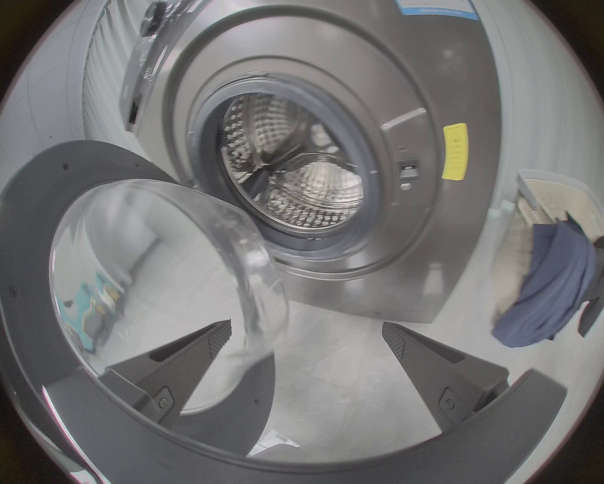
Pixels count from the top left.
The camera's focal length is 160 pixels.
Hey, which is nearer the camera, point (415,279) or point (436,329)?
point (415,279)
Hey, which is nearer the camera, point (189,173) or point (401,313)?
point (189,173)
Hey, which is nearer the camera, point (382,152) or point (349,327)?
point (382,152)
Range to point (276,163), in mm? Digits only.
516
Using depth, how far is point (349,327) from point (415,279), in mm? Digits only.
321
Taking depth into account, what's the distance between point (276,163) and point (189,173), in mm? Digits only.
317
